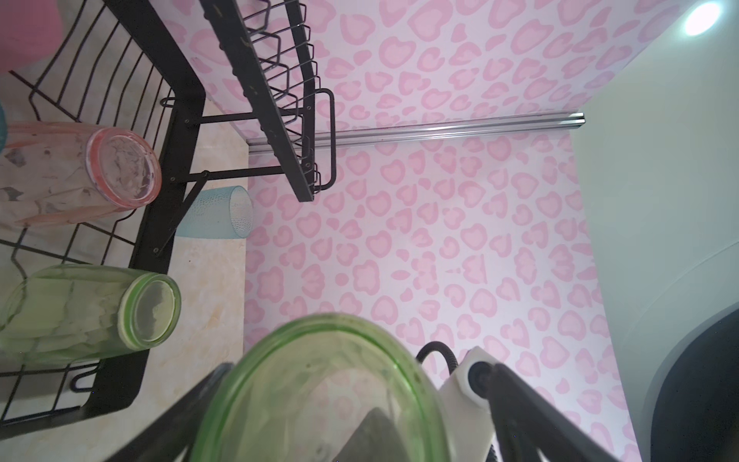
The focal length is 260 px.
the pinkish cup seen at [80, 171] distance to camera (cm) = 19.1
the spot at [517, 205] camera depth (cm) = 73.3
distance the spot at [216, 397] to the pinkish cup seen at [80, 171] (cm) = 22.2
camera distance the spot at [532, 287] minus the spot at [216, 397] (cm) = 62.8
distance the spot at [370, 406] to the spot at [517, 205] (cm) = 80.8
the spot at [370, 406] camera distance (cm) = 6.8
the spot at [221, 47] camera range (cm) = 15.3
the spot at [554, 267] range from camera (cm) = 70.5
